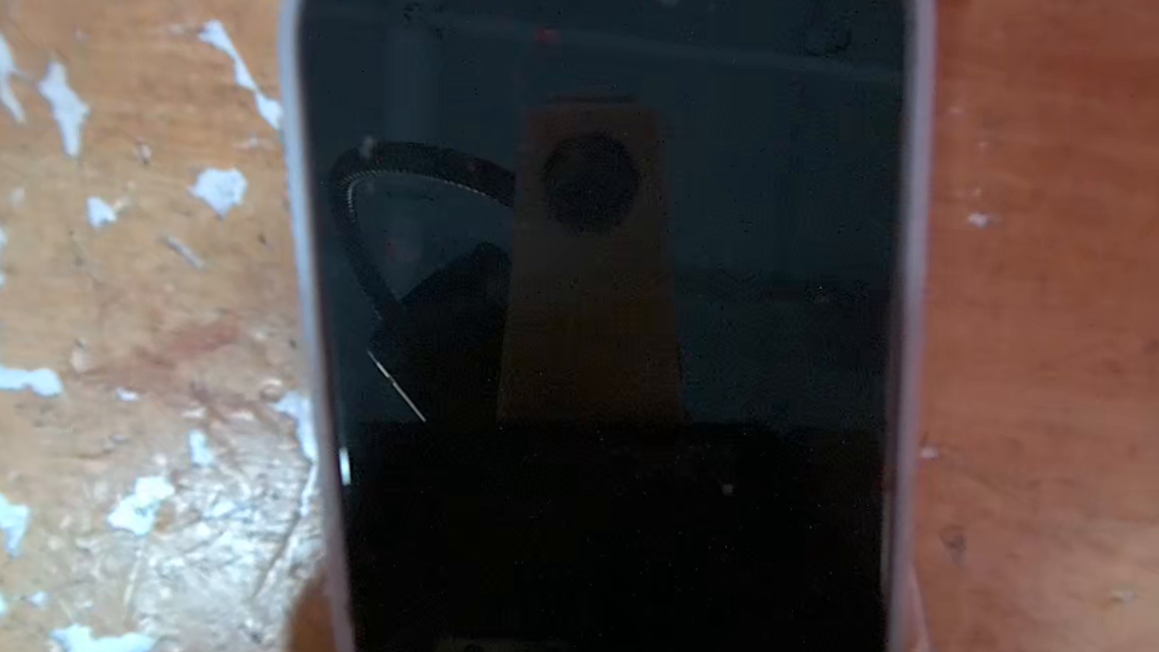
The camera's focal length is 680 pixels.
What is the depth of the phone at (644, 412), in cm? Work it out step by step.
Actual size ≈ 8.3 cm
Edge pixels: (315, 412), (918, 412)
Size in pixels = 918 - 315 = 603 px
Distance = focal length · actual size / size in pixels = 680 · 8.3 / 603 = 9.4 cm
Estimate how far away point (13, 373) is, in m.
0.095
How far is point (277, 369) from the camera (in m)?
0.095
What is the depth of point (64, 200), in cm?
9.1
